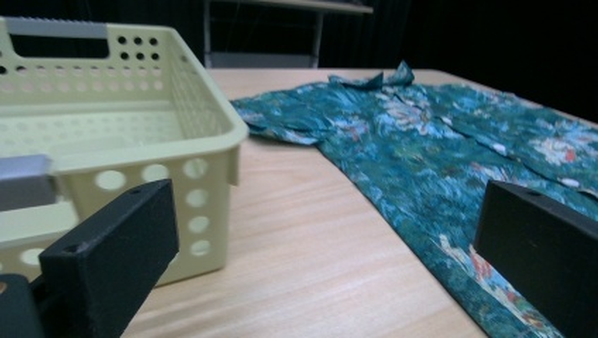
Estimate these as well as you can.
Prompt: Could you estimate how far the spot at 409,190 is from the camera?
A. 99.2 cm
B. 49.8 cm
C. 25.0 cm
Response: C

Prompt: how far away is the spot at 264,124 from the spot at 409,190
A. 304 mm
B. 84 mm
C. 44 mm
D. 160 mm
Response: D

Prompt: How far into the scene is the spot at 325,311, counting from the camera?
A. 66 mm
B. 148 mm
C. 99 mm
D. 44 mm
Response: B

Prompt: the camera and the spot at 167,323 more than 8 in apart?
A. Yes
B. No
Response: B

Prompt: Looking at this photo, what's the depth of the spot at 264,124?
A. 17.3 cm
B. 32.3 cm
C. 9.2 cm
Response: B

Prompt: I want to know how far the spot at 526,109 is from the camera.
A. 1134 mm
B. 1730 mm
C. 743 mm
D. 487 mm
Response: D

